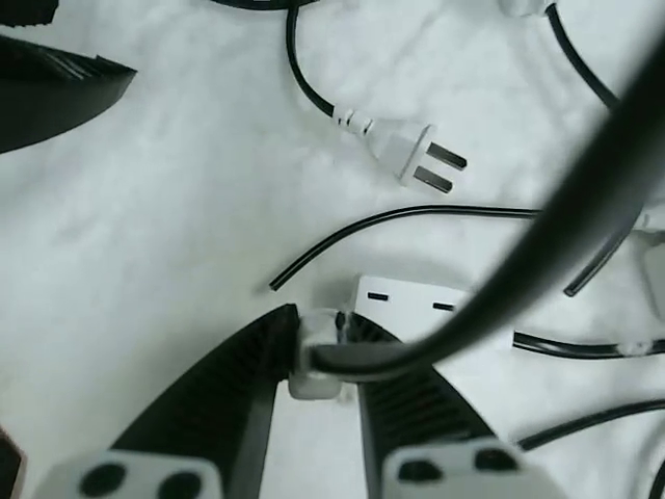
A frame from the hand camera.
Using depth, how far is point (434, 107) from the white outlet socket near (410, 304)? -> 8.3 cm.
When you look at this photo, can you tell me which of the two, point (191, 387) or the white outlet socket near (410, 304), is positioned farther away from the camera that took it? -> The white outlet socket near (410, 304).
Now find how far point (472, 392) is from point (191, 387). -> 11.0 cm.
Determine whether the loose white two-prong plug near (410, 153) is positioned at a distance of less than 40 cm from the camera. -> Yes.
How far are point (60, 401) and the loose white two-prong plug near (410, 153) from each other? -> 16.2 cm.
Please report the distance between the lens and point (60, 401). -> 17.5 cm.
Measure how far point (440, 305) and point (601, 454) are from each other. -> 7.3 cm.
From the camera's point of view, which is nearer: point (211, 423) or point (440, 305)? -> Point (211, 423).
